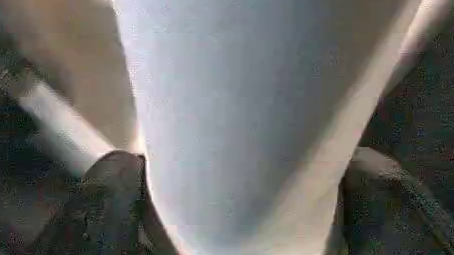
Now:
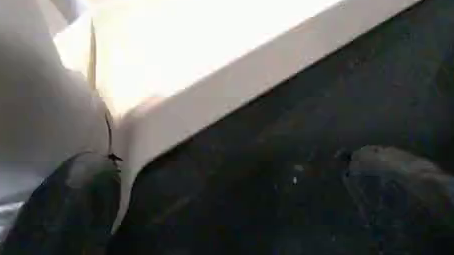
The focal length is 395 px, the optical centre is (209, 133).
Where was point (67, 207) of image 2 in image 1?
on the gripper
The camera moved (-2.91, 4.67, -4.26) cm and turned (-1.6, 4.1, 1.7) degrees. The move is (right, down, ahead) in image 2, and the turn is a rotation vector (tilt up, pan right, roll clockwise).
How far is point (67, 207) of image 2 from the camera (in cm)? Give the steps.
Match in image 1: it moves with the camera, so can't triangulate
Depth by eye ≈ 7.2 cm
